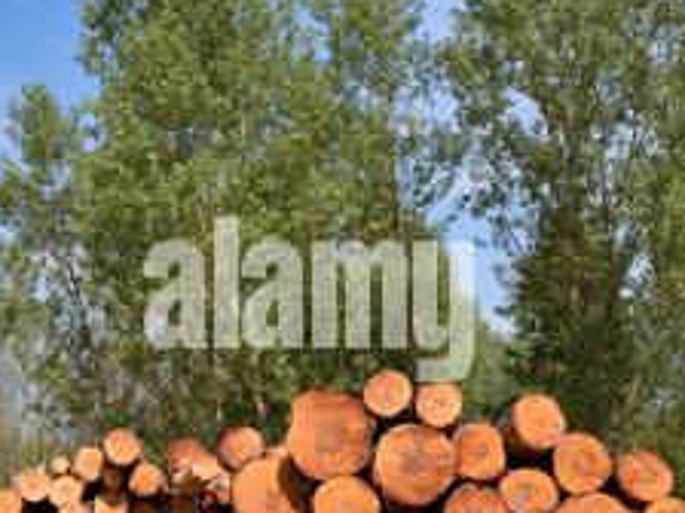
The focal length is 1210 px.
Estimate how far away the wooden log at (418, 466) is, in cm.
373.6
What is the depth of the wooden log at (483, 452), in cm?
379.5
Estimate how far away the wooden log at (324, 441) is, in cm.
380.1
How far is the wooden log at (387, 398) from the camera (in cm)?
388.1
